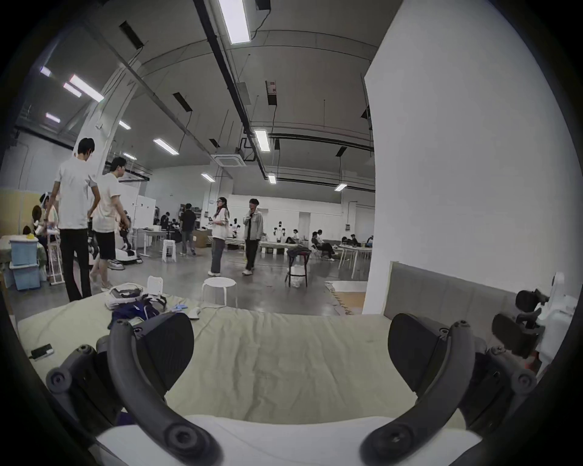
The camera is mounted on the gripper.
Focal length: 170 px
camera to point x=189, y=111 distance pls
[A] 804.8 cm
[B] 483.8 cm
[B]

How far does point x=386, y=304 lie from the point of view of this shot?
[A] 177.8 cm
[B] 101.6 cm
[B]

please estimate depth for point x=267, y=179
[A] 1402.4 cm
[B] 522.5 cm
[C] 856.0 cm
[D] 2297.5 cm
[C]

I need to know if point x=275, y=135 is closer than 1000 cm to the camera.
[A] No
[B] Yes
[B]

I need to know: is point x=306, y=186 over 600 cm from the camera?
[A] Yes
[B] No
[A]

